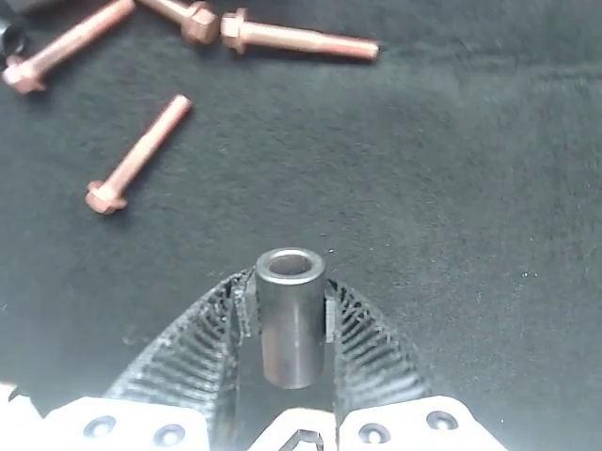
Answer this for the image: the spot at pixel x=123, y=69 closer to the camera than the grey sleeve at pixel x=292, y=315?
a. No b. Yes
a. No
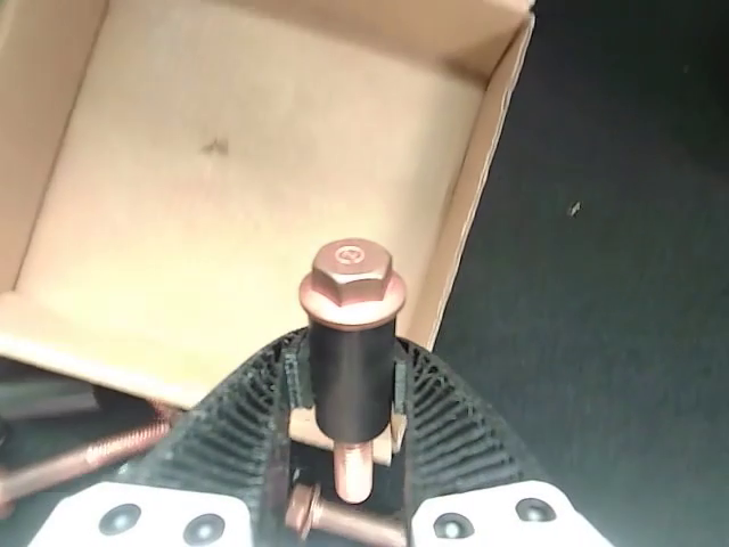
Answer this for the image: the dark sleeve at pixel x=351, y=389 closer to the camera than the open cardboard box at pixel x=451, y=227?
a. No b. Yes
b. Yes
